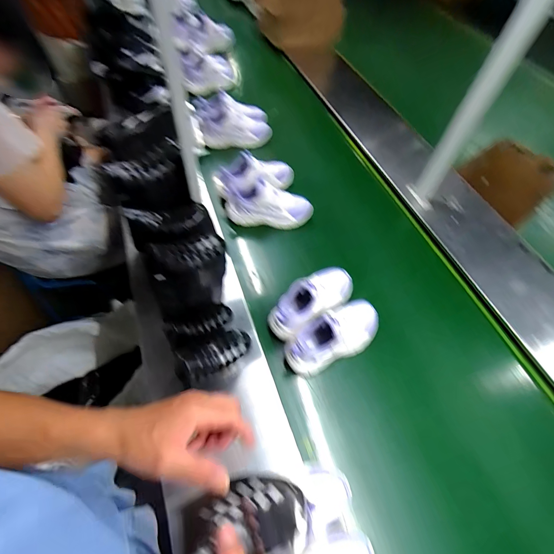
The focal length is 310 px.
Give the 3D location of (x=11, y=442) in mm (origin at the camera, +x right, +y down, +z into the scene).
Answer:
(-247, 153, 286)

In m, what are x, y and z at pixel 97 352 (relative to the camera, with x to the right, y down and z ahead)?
(-0.632, 0.266, 1.085)

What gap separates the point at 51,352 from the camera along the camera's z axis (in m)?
1.026

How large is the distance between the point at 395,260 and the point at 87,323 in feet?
3.534

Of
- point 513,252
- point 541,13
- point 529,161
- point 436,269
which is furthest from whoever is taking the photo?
point 529,161

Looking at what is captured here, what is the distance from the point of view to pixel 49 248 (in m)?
0.891

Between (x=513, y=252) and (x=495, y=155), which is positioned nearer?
(x=513, y=252)

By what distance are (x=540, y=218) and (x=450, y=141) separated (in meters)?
1.934

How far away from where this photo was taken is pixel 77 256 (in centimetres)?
95.6

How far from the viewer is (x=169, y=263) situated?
0.500 m

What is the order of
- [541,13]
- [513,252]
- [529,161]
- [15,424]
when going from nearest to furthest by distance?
1. [15,424]
2. [541,13]
3. [513,252]
4. [529,161]

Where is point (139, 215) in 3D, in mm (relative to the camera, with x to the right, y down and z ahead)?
(-244, -110, 549)

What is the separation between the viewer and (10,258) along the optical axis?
87.2 cm

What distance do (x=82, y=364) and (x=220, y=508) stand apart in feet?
3.226

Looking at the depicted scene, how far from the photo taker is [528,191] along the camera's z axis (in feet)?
5.031

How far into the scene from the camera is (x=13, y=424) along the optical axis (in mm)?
292

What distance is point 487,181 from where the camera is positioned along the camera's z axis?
5.138 ft

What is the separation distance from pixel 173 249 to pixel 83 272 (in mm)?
692

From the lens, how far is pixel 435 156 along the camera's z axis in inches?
32.55

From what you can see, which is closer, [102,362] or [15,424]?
[15,424]

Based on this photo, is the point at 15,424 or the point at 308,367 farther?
the point at 308,367

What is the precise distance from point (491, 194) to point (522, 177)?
13.7cm

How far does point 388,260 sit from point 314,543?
83.4 cm
